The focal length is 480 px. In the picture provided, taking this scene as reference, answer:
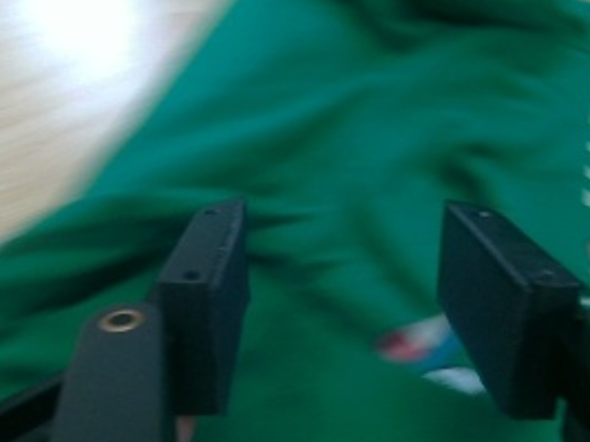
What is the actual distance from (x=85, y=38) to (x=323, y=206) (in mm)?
121

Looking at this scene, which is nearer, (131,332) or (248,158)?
(131,332)

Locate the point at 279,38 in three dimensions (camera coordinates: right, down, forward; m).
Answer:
(-0.006, -0.075, 0.196)

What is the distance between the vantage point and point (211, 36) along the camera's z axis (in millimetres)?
195

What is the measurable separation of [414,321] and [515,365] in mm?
52

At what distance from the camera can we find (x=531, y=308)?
69mm

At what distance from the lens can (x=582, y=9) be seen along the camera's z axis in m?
0.228

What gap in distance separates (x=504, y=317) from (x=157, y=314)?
53mm

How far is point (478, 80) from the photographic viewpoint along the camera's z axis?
197 millimetres

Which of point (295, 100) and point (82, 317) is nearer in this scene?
point (82, 317)

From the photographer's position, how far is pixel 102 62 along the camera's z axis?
0.184m

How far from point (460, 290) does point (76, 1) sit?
19.9 cm

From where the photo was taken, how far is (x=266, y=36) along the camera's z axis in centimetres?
19.6

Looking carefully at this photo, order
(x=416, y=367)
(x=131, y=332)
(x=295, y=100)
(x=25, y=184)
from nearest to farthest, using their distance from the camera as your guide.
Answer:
(x=131, y=332) → (x=416, y=367) → (x=25, y=184) → (x=295, y=100)

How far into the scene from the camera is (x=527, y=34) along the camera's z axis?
0.695 feet

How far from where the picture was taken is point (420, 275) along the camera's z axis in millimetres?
134

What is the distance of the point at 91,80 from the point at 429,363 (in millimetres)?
152

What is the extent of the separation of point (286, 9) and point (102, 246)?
0.443 feet

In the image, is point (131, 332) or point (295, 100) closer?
point (131, 332)

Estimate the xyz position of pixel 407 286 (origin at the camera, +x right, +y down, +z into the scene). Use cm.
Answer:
(3.1, 1.8, 13.3)

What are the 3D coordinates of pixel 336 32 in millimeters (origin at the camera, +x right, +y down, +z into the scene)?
(18, -81, 204)

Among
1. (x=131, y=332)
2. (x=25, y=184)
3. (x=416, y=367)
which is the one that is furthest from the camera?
(x=25, y=184)

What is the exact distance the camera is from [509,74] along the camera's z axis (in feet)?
0.658
